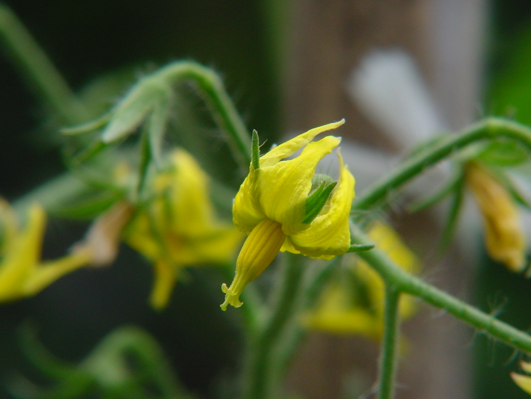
How long is the wilting yellow flower at [290, 208] please? Reply in plain English. 1.6 cm, roughly.
Width of the yellow petal at [498, 218] please. Reply in plain English. Something like 0.4 cm.
So which is further, the yellow stamen tube at [254, 259] or the green sepal at [451, 218]? Reply in plain English. The green sepal is farther.
Which of the two, the wilting yellow flower at [290, 208] or the yellow petal at [498, 218], is further from the camera? Reply in plain English. It would be the yellow petal.
